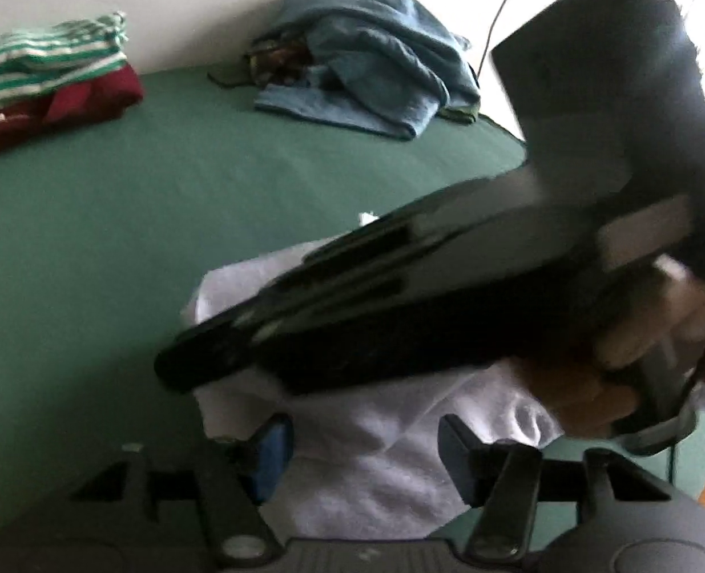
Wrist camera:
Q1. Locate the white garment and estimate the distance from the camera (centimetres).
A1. (377,471), 16 centimetres

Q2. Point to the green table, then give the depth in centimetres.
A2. (74,260), 25 centimetres

